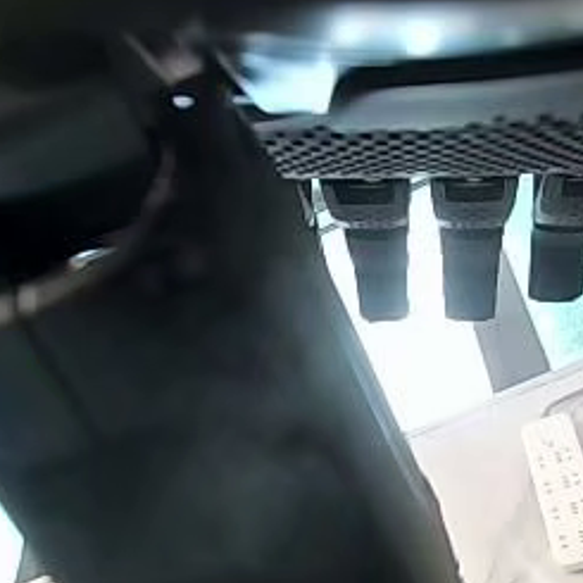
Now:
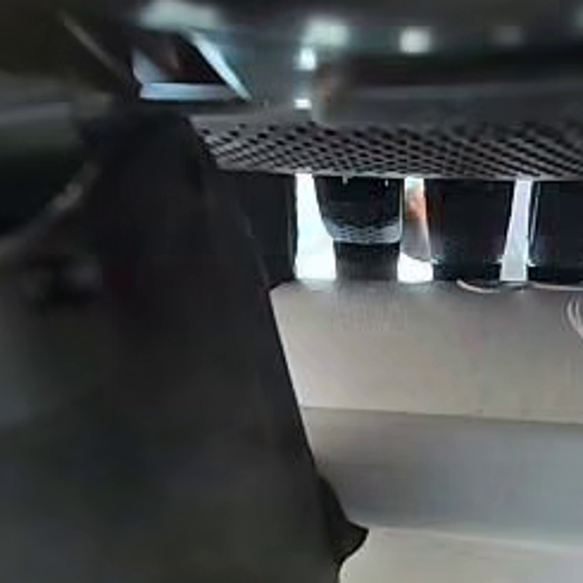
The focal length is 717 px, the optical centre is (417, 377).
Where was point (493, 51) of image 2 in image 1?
on the gripper
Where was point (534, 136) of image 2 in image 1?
on the gripper
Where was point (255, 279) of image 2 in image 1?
on the gripper
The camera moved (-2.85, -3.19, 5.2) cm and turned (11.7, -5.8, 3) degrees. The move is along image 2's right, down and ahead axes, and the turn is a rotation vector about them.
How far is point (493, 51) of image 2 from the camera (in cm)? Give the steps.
Same point in image 1: it moves with the camera, so can't triangulate
Depth by eye ≈ 4.9 cm
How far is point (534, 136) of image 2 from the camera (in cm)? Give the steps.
Same point in image 1: it moves with the camera, so can't triangulate
Depth by eye ≈ 7.1 cm
